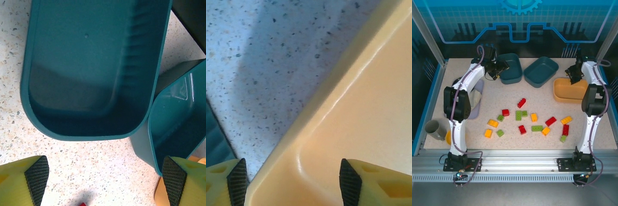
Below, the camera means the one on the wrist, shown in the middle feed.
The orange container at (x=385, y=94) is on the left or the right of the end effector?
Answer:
Right
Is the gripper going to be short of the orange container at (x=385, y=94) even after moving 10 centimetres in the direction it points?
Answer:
No
